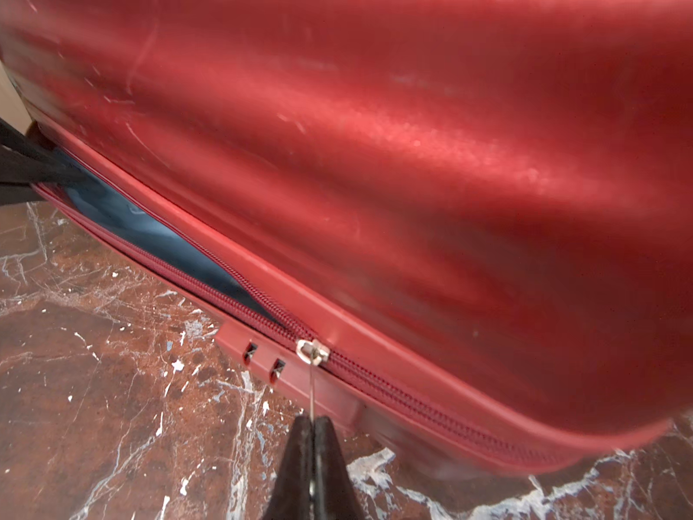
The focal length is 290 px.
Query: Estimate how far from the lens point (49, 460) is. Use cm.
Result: That's 17.8 cm.
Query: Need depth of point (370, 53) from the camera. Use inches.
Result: About 2.1 in.
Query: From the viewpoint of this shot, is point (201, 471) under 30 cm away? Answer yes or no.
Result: Yes
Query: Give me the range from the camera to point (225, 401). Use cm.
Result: It's roughly 21.4 cm from the lens.
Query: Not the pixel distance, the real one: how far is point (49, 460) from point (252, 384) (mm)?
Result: I'd say 146 mm.
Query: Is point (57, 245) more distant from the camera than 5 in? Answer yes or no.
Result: Yes
